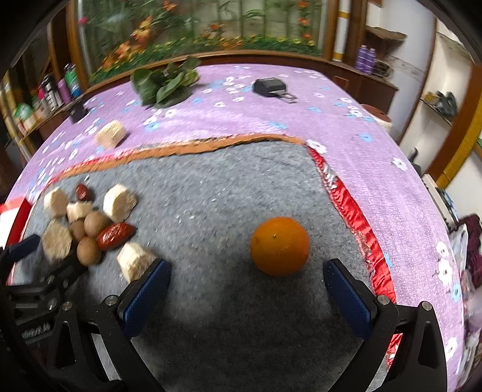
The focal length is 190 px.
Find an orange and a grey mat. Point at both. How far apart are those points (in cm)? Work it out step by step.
Orange: at (279, 246), depth ~ 9.2 cm
Grey mat: at (226, 193), depth ~ 14.4 cm
Difference across the image ~ 4.5 cm
Depth difference = 14.4 - 9.2 = 5.2 cm
Total distance = sqrt(difference across the image**2 + depth difference**2) = sqrt(4.5**2 + 5.2**2) = 6.9 cm
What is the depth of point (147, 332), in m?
0.083
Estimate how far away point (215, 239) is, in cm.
12.2
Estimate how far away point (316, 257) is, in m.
0.112
